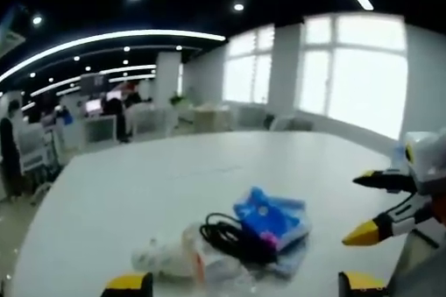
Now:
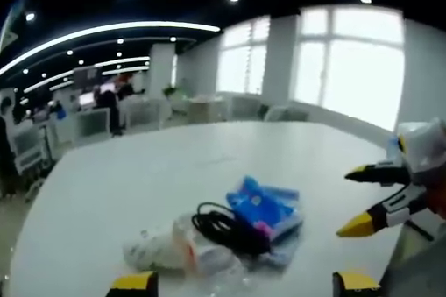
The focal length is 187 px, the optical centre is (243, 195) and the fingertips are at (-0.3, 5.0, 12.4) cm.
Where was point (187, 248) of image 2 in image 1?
[195, 258]
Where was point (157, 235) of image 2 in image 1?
[166, 244]
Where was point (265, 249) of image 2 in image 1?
[272, 259]
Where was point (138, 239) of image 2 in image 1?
[147, 247]
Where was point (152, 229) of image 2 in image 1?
[162, 238]
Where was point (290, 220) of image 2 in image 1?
[296, 231]
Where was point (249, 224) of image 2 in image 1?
[256, 235]
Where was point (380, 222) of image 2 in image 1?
[386, 231]
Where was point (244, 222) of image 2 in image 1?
[252, 232]
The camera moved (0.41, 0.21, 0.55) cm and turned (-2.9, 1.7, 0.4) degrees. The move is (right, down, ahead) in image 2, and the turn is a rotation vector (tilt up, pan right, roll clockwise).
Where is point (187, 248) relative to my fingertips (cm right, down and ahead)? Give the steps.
Match in image 1: (195, 258)
Lens distortion: small
Corrected for the turn = (195, 258) rotated by (2.9, -1.7, -0.4) degrees = (190, 248)
Disparity in x = 190 - 187 = 3 px, too small to triangulate
Depth by eye ≈ 23.6 cm
Right of the camera ≈ -7.6 cm
Down from the camera ≈ 7.1 cm
From the fingertips = (right, down, depth) - fingertips = (-7.6, 7.1, 23.6) - (-0.3, 5.0, 12.4) = (-7.3, 2.1, 11.2) cm
Would closing now pinch that exact spot? no
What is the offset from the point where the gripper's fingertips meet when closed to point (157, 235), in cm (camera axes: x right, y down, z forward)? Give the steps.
Match in image 1: (166, 244)
Lens distortion: too large to triangulate
Depth by eye ≈ 22.0 cm
Right of the camera ≈ -11.3 cm
Down from the camera ≈ 5.2 cm
From the fingertips = (right, down, depth) - fingertips = (-11.3, 5.2, 22.0) - (-0.3, 5.0, 12.4) = (-11.0, 0.2, 9.6) cm
Would closing now pinch that exact spot? no
